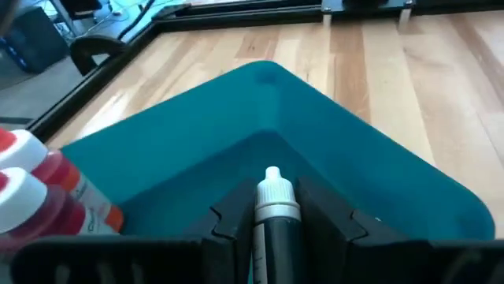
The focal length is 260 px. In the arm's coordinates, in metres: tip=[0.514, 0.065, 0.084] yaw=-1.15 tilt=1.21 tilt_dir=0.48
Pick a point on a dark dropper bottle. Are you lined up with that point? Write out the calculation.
Dark dropper bottle: pixel (273, 217)
Where the gripper would land if lowered straight down: (277, 189)
Gap right in the image ≈ -0.002 m
Gap up in the image ≈ -0.021 m
Image right, in the arm's axes = (cos(yaw), sin(yaw)) = (cos(-1.15), sin(-1.15)) = (0.408, -0.913)
Image up, in the arm's axes = (-sin(yaw), cos(yaw)) = (0.913, 0.408)
Move = gap right · image right + gap up · image up = -0.002 · (0.408, -0.913) + (-0.021) · (0.913, 0.408) = (-0.020, -0.007) m
Target = tip + move = (0.514, 0.065) + (-0.020, -0.007) = (0.494, 0.058) m
Length of the move = √((-0.020)² + (-0.007)²) = 0.021 m
Lined up (within 0.02 m)? 0.021 ≥ 0.02, so no
